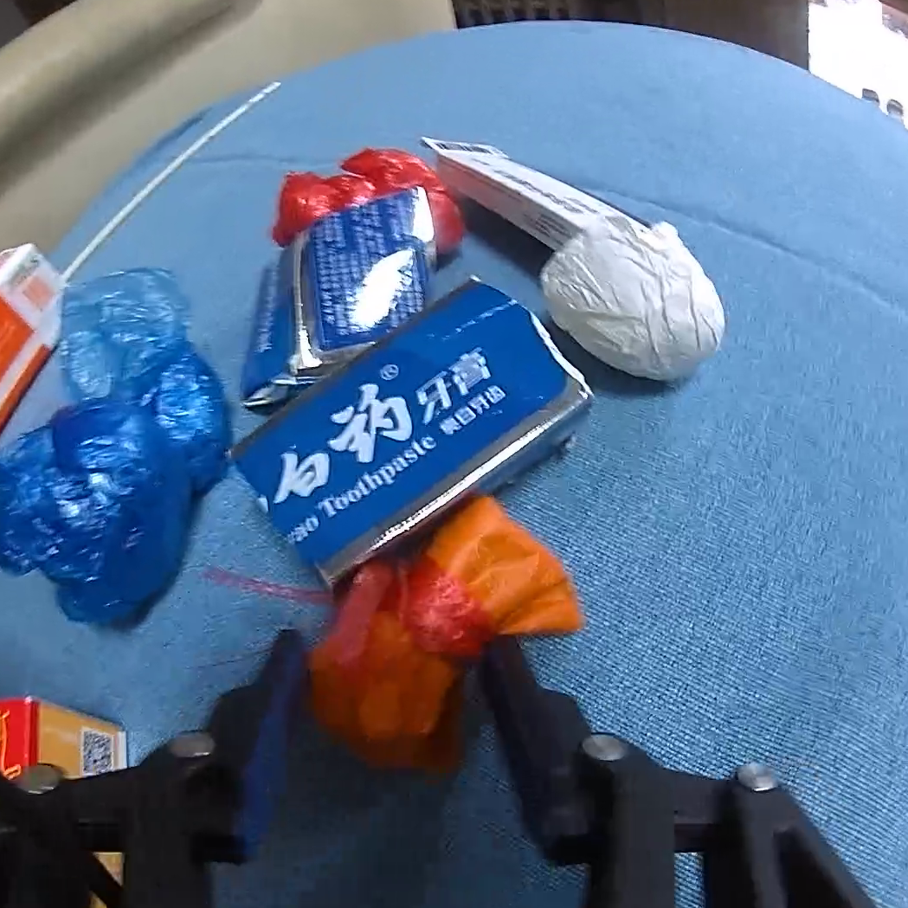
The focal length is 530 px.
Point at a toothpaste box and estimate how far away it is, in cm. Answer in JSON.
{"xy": [410, 435], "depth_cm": 12.4}
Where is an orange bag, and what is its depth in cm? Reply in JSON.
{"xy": [428, 647], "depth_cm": 10.9}
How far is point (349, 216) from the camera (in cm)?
17.8
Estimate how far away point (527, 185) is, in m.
0.179
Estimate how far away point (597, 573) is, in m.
0.132
